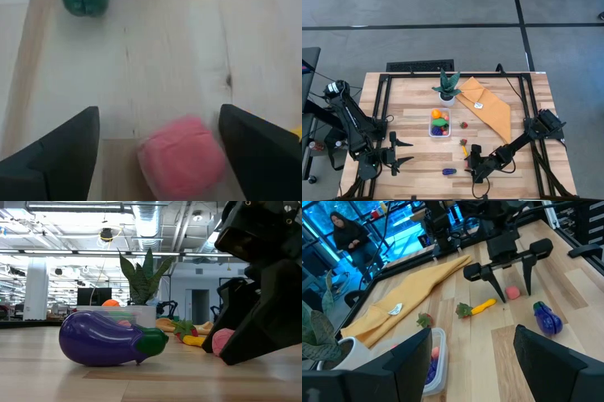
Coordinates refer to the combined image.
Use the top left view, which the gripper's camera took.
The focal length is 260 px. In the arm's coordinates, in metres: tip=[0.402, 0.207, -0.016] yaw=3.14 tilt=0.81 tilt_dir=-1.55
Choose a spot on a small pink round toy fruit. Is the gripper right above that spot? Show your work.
Small pink round toy fruit: pixel (181, 158)
Where the gripper would land: (160, 117)
Offset right in the picture ≈ 0.004 m
Offset up in the picture ≈ -0.020 m
Picture right, in the arm's axes = (cos(yaw), sin(yaw)) = (cos(3.14), sin(3.14)) = (-1.000, 0.002)
Picture up, in the arm's axes = (-sin(yaw), cos(yaw)) = (-0.002, -1.000)
Move = offset right * picture right + offset up * picture up = 0.004 * (-1.000, 0.002) + (-0.020) * (-0.002, -1.000) = (-0.004, 0.020) m
Goal = tip + move = (0.402, 0.207) + (-0.004, 0.020) = (0.398, 0.227) m
Distance to move = sqrt((-0.004)^2 + 0.020^2) = 0.02040 m
Lined up (within 0.02 m)? 0.02040 >= 0.02, so no
